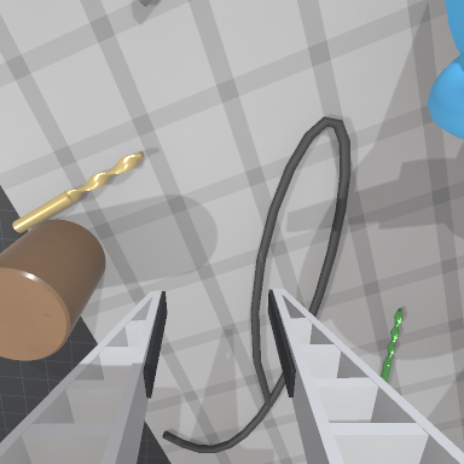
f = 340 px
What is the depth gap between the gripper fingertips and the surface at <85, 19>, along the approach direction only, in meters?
0.045
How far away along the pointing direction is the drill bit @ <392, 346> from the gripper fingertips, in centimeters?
4.1
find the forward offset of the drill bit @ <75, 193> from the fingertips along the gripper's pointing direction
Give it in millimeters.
39
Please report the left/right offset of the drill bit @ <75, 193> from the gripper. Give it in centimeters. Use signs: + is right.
-5.6
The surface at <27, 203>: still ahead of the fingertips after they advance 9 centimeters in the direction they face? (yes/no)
No.
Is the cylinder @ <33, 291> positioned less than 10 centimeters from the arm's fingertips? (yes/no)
Yes.
